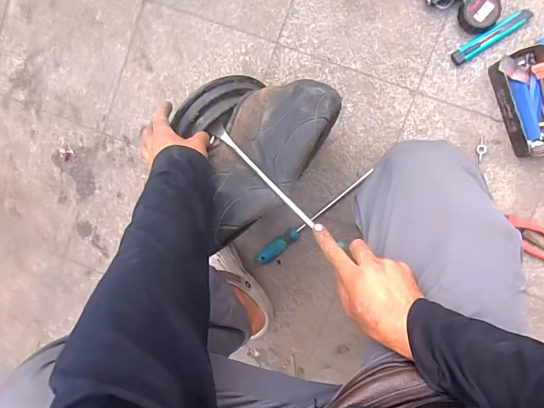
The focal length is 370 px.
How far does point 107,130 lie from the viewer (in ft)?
2.695

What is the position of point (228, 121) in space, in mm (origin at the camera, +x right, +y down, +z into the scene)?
(-64, -122, 546)

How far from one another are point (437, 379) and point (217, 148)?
0.400 m

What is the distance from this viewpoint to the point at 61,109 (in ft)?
2.717

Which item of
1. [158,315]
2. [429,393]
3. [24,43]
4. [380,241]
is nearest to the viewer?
[158,315]

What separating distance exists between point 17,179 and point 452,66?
3.207 ft

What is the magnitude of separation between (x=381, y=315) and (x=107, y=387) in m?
0.288

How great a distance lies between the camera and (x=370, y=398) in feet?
1.193

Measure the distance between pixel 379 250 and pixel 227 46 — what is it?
53.0cm

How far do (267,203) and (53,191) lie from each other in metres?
0.601

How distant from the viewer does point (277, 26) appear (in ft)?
2.479

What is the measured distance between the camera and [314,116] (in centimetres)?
49.3

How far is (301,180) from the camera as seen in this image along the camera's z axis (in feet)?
2.508

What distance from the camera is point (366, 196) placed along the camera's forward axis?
0.569 metres

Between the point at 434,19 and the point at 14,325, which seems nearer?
the point at 434,19

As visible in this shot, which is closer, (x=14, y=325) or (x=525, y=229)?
(x=525, y=229)

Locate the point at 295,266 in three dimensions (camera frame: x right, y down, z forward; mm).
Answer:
(51, 133, 780)

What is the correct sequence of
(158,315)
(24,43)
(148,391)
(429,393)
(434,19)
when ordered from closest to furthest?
(148,391)
(158,315)
(429,393)
(434,19)
(24,43)

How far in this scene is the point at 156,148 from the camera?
49.9 cm

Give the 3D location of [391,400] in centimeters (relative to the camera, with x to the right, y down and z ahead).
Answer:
(11.8, 19.4, 35.9)

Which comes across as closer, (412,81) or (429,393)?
(429,393)

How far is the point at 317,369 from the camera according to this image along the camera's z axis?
79.3cm

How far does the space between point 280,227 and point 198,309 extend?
482mm
